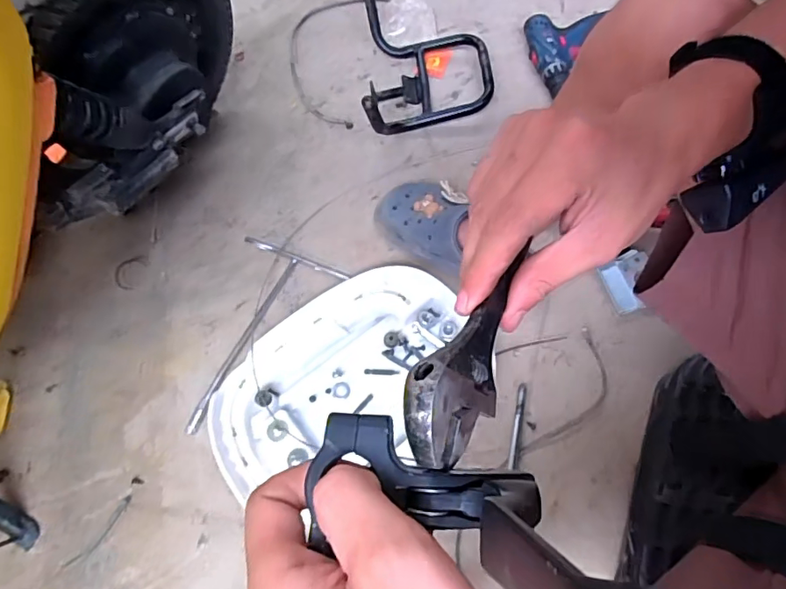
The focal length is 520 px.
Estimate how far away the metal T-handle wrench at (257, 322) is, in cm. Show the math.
Edge pixels: (346, 272), (187, 435)
Actual span across the view ~ 31.6 cm
Span in the image = sqrt((346 - 187)**2 + (435 - 272)**2) = 228 px
Depth = focal length * actual span / span in the image = 520 * 31.6 / 228 = 72.1 cm
